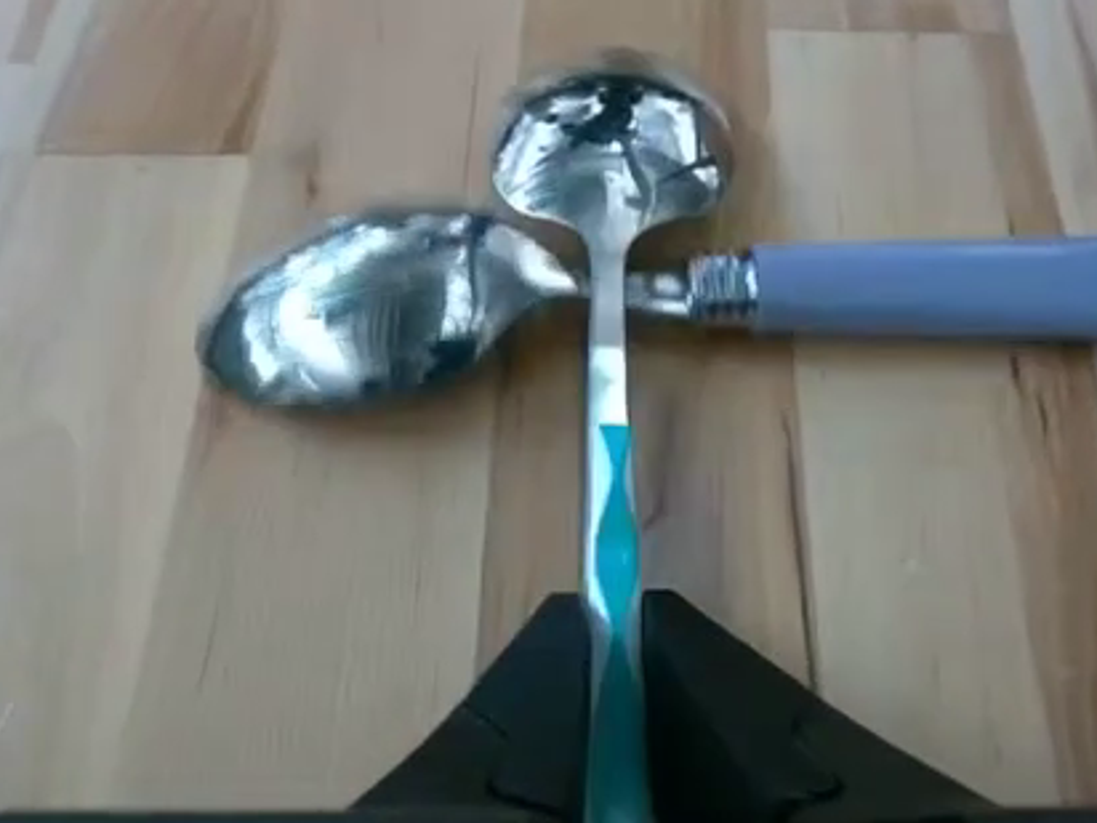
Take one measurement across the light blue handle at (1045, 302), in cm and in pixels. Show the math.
Actual size ≈ 1.3 cm
Edge pixels: (1045, 241), (1045, 339)
Size in the image = 339 - 241 = 98 px
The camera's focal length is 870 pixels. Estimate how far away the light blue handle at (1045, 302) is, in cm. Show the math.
Depth = focal length · actual size / size in the image = 870 · 1.3 / 98 = 11.5 cm
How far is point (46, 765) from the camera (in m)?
0.099
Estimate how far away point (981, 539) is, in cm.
10.6
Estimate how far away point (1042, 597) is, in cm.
10.4
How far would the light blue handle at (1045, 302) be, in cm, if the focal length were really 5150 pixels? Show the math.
Depth = focal length · actual size / size in the image = 5150 · 1.3 / 98 = 68.3 cm
